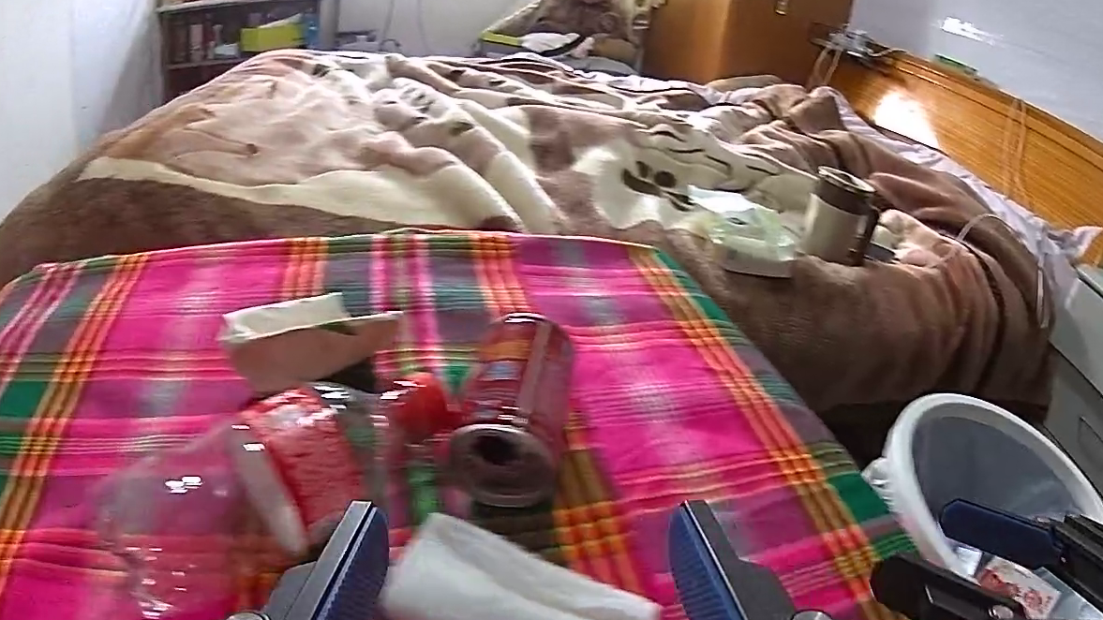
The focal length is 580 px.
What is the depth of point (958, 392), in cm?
74.6
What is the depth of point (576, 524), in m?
0.248
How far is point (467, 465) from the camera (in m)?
0.242
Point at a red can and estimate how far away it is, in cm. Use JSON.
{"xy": [515, 400], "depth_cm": 23.6}
